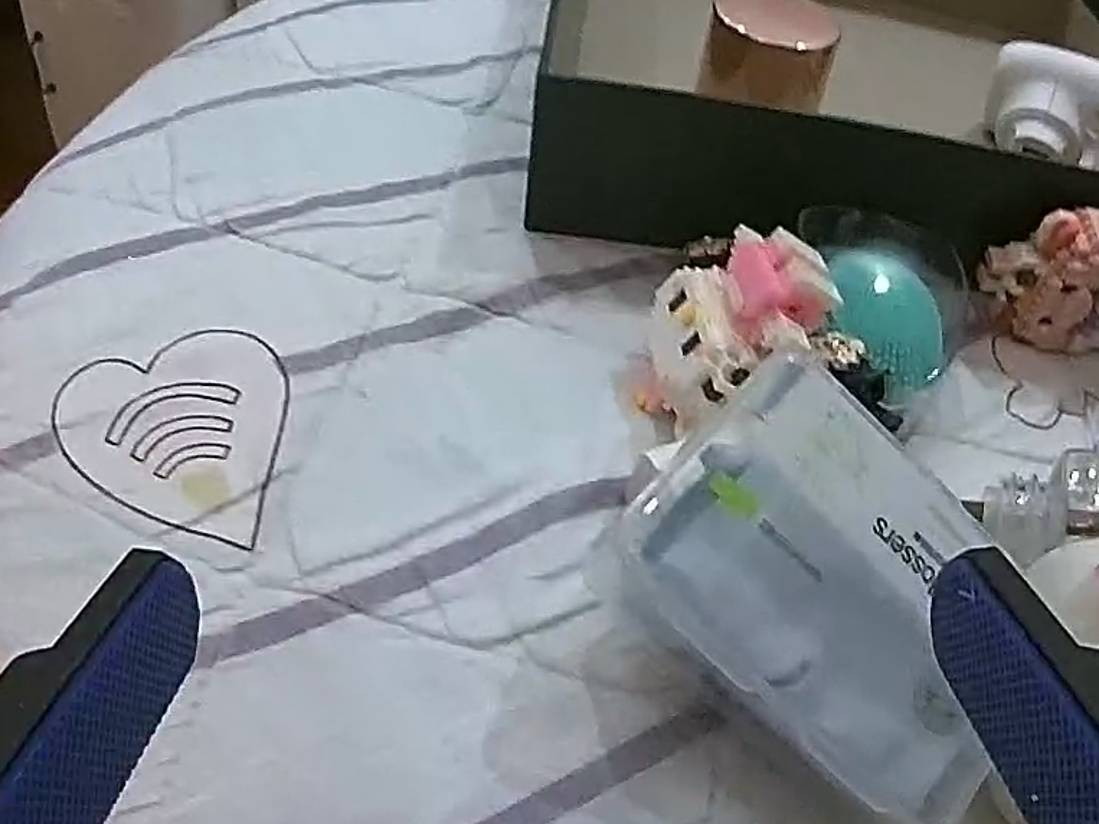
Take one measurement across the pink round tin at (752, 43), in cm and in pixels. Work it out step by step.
Physical size ~ 4.3 cm
Edges: (707, 35), (833, 60)
Size in pixels = sqrt((833 - 707)**2 + (60 - 35)**2) = 128 px
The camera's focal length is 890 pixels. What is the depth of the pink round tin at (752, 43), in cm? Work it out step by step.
Depth = focal length * physical size / size in pixels = 890 * 4.3 / 128 = 29.9 cm
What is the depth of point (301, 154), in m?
0.285
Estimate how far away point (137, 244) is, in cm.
24.6
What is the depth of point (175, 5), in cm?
106.8
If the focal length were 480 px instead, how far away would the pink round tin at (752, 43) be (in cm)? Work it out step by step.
Depth = focal length * physical size / size in pixels = 480 * 4.3 / 128 = 16.1 cm
